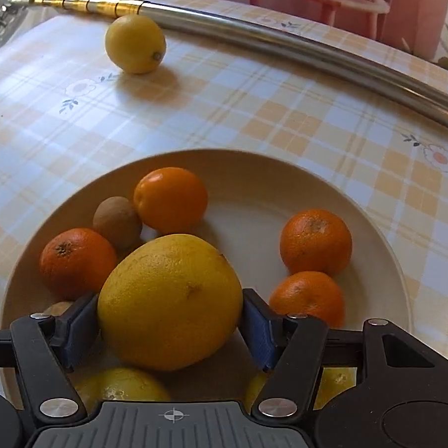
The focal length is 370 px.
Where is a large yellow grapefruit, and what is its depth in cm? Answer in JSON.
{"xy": [170, 302], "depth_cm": 11.4}
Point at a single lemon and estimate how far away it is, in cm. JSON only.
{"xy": [135, 44], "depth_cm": 30.4}
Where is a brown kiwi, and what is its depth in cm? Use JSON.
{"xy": [116, 220], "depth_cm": 19.8}
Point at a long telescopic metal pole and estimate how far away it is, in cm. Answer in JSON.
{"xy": [286, 36], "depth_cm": 31.3}
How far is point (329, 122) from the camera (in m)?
0.271
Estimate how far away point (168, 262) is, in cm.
12.1
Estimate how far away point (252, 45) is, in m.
0.338
